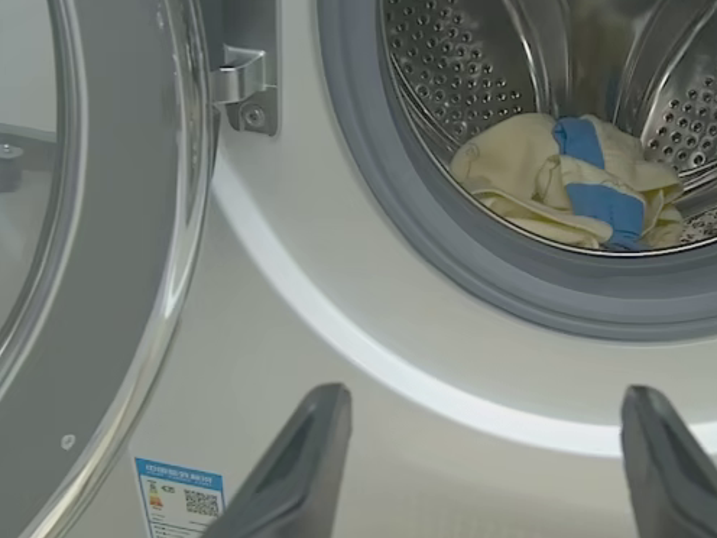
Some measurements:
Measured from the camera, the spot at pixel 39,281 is 277 mm away.
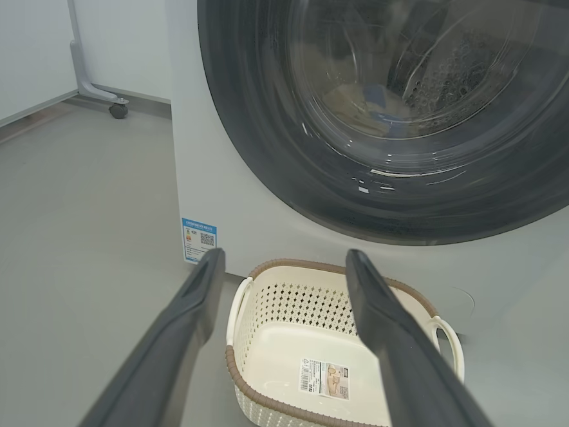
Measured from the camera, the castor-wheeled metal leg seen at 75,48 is 1094 mm away.
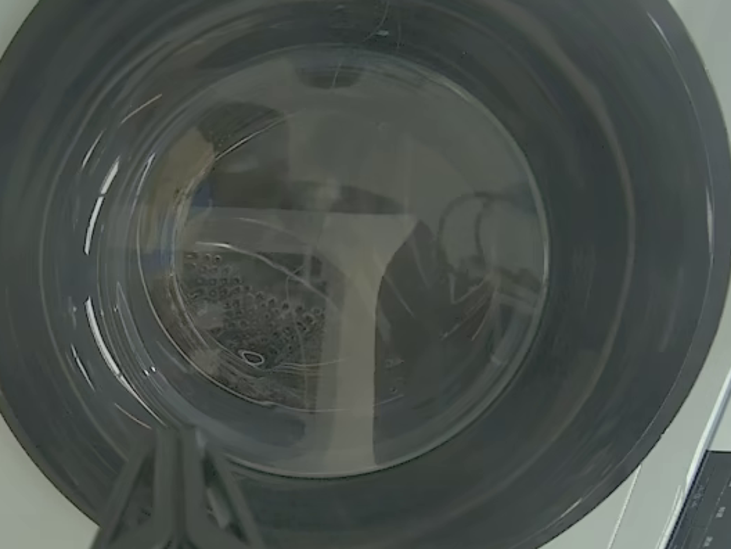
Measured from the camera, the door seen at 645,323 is 452 mm away.
